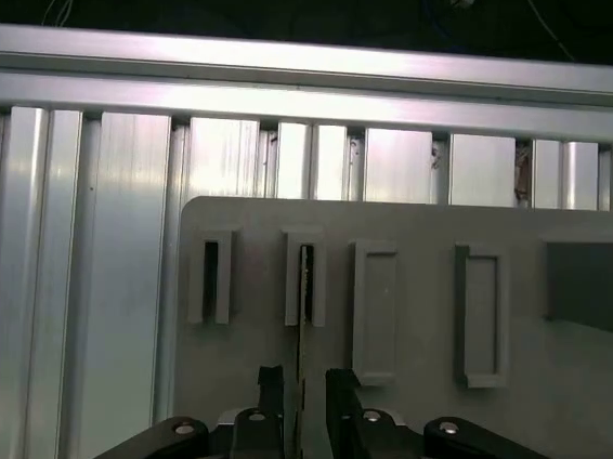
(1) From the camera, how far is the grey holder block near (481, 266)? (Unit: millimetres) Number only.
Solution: 179
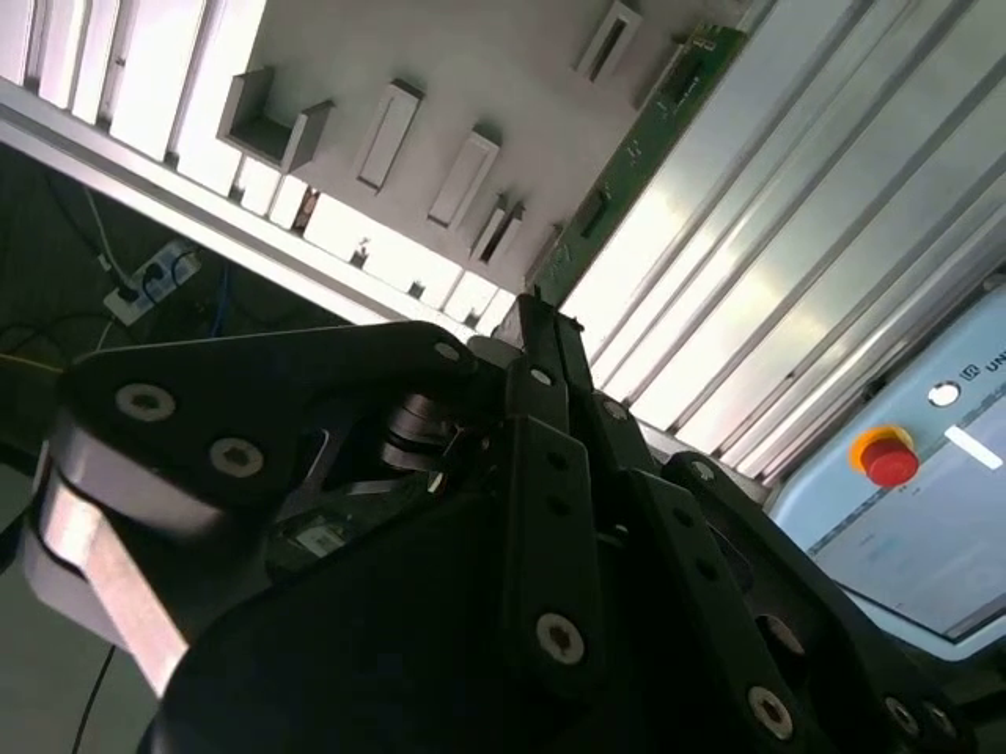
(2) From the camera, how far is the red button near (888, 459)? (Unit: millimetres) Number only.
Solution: 370
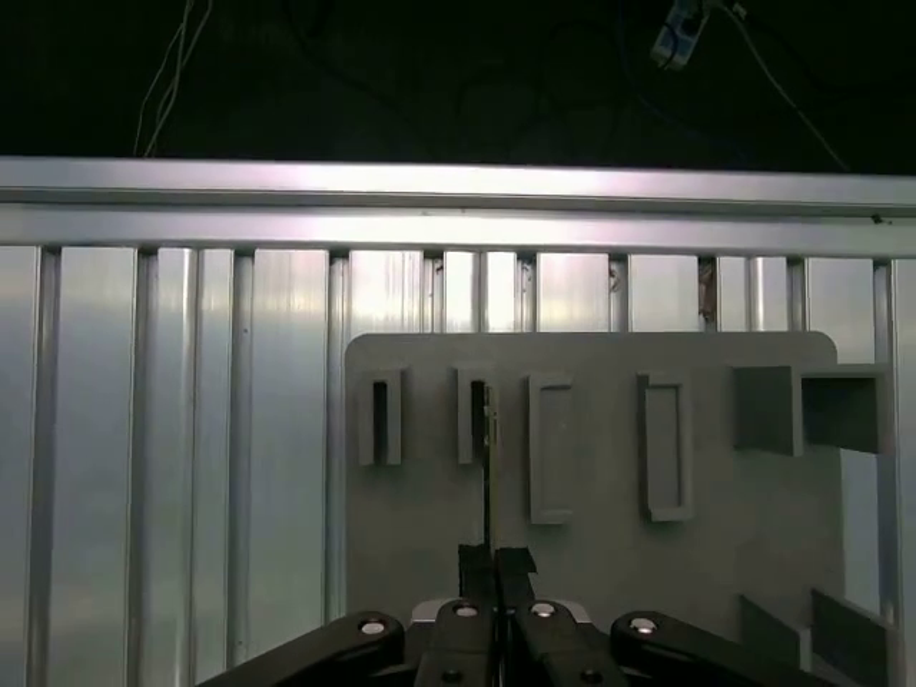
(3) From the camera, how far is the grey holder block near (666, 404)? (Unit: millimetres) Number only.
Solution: 226
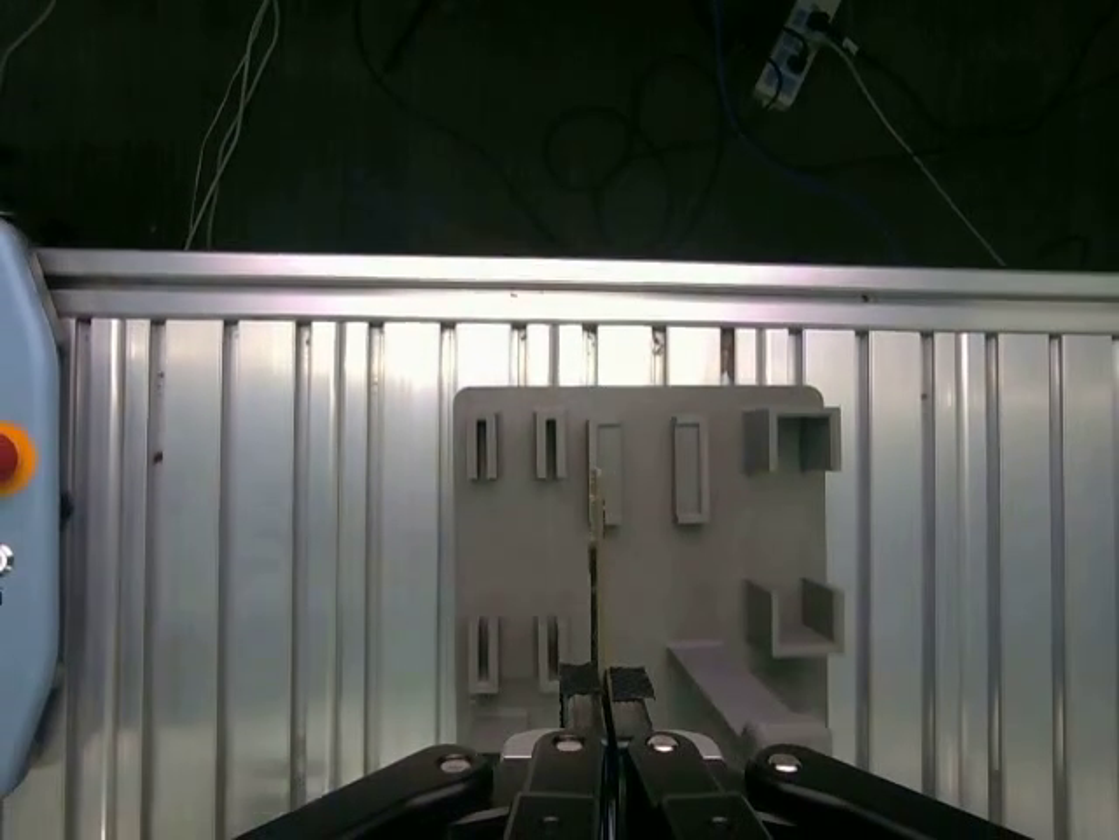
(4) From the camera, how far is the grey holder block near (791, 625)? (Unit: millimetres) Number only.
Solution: 380
